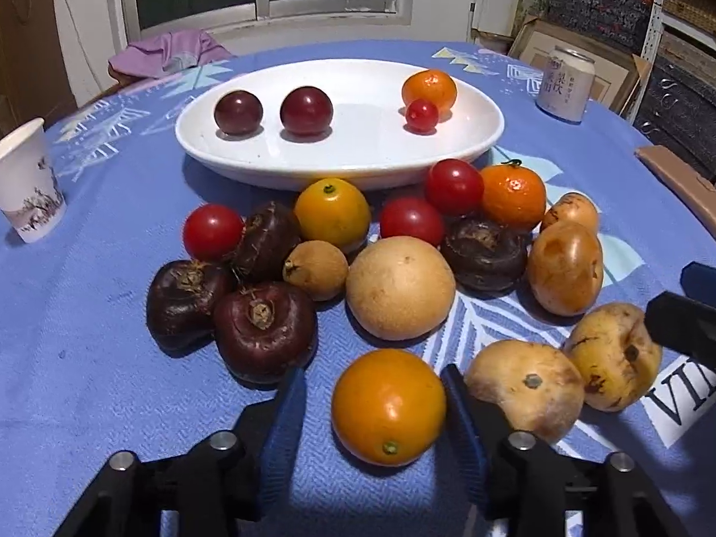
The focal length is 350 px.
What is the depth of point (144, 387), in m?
0.12
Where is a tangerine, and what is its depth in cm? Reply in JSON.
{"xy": [390, 397], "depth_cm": 9.5}
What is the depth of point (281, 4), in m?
1.01
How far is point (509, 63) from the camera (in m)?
0.48
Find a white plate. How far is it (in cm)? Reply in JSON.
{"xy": [368, 148], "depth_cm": 23.8}
